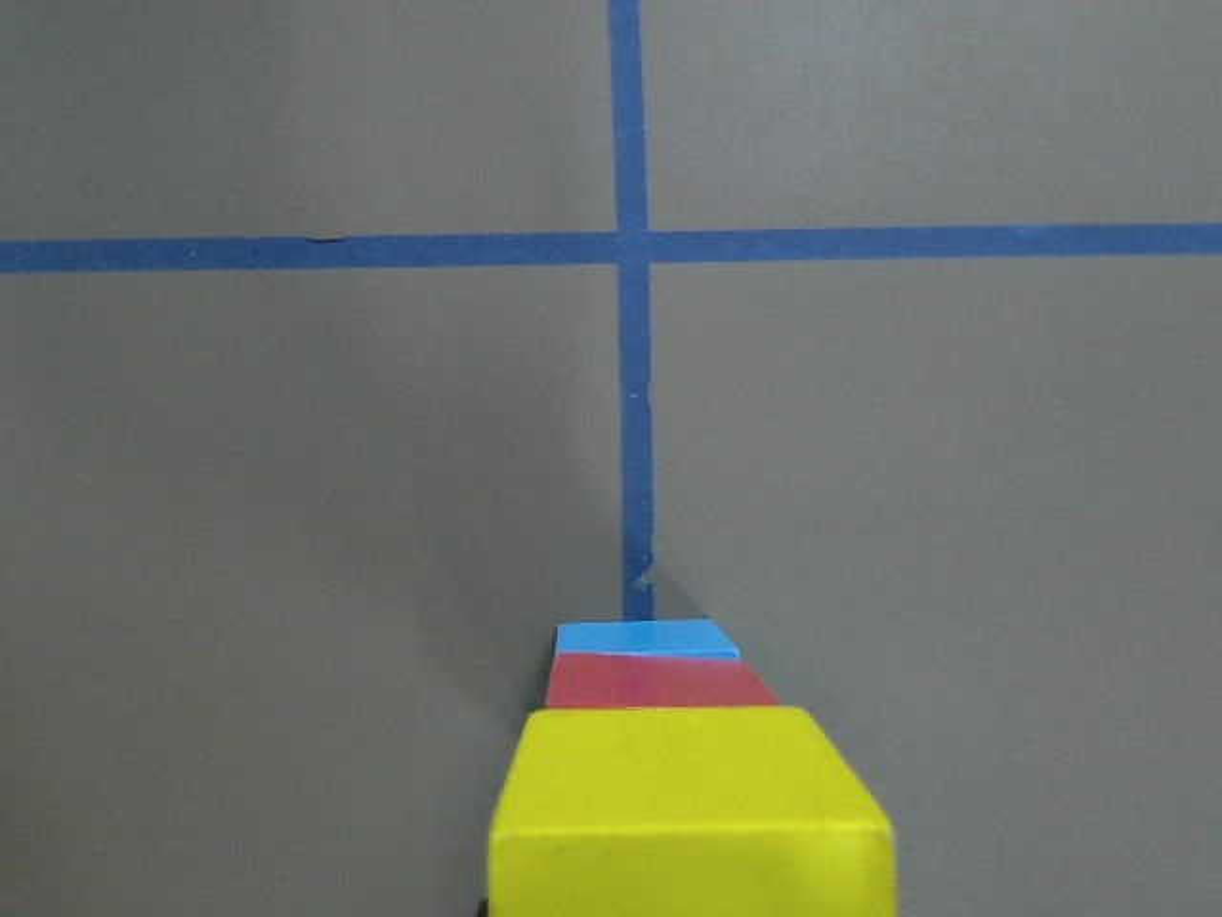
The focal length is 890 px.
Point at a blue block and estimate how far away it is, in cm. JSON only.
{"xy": [697, 639], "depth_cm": 25.0}
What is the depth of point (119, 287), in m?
0.28
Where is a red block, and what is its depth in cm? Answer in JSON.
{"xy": [587, 679], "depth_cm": 21.0}
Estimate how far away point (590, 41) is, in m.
0.28
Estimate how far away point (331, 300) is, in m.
0.28
